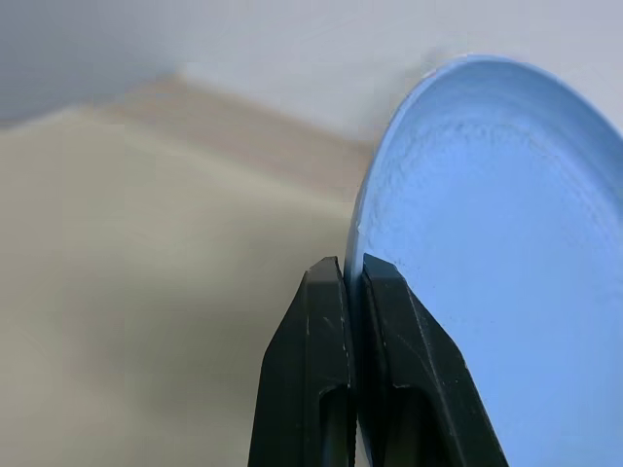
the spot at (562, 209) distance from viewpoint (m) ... 0.173
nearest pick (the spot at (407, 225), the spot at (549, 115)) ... spot at (407, 225)
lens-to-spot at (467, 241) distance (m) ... 0.137
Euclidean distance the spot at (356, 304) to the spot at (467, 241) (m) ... 0.073
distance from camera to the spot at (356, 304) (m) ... 0.081
